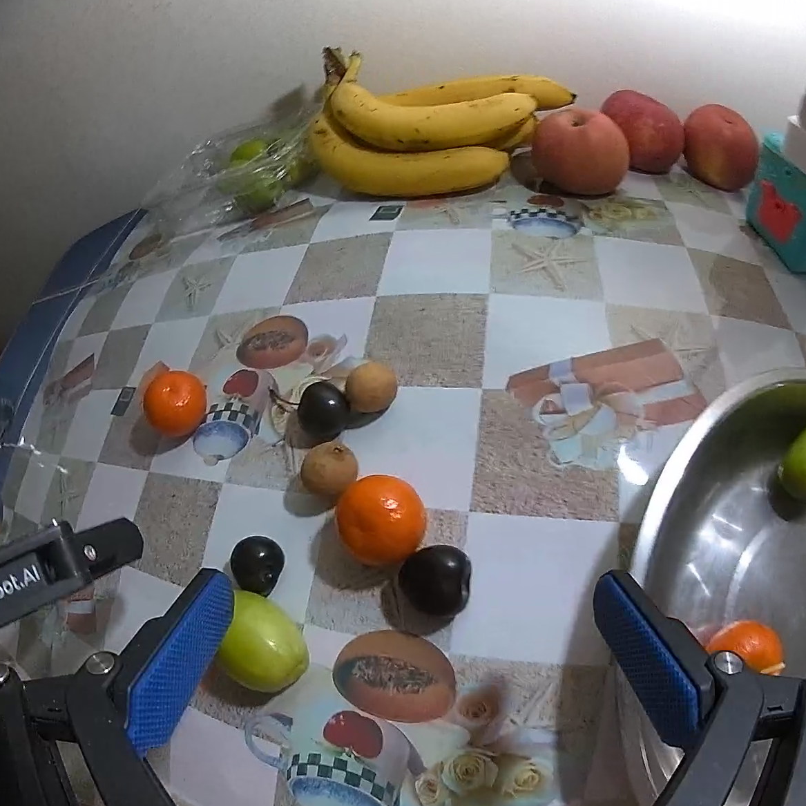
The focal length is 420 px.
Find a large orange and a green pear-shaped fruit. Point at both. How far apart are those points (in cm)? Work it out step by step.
Large orange: pixel (380, 513), depth ≈ 15.9 cm
Green pear-shaped fruit: pixel (262, 650), depth ≈ 14.4 cm
Difference in the image plane ≈ 7.1 cm
Depth difference = 15.9 - 14.4 = 1.5 cm
Straight-line distance = sqrt(difference in the image plane^2 + depth difference^2) = sqrt(7.1^2 + 1.5^2) = 7.3 cm
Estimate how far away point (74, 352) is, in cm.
31.9
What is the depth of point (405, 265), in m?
0.250
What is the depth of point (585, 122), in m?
0.211
